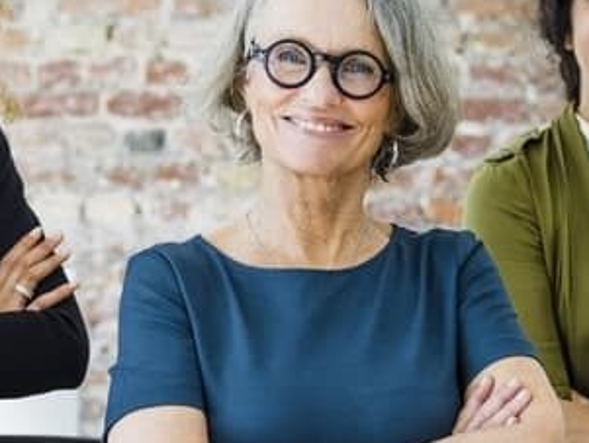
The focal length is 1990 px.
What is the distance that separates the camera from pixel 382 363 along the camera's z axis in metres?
2.15

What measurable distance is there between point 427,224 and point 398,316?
297cm

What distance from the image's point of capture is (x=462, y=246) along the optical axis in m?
2.27

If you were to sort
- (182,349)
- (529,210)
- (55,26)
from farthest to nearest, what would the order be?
(55,26) > (529,210) > (182,349)

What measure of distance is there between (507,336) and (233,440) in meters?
0.33

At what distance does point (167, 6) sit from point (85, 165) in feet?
1.54

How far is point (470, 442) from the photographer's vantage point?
2.09 m

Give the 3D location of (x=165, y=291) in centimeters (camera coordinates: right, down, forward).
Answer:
(-14, 7, 216)

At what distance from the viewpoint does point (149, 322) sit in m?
2.14

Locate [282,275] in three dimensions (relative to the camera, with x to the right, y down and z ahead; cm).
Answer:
(-1, 6, 220)

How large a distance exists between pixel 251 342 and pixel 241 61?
1.11 ft

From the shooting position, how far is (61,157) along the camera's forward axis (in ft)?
17.1

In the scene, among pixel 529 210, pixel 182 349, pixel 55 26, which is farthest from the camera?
pixel 55 26

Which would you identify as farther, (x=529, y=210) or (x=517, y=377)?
(x=529, y=210)

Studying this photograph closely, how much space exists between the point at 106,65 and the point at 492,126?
102cm

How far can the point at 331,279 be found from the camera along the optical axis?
7.23 feet

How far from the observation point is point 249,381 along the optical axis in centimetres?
213

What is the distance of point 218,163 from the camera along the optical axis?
5227 mm

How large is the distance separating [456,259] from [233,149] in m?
0.32

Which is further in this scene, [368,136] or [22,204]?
[22,204]

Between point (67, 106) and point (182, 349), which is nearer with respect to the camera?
point (182, 349)

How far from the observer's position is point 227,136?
237 cm

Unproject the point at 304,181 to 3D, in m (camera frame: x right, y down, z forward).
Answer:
(0.01, -0.04, 2.22)
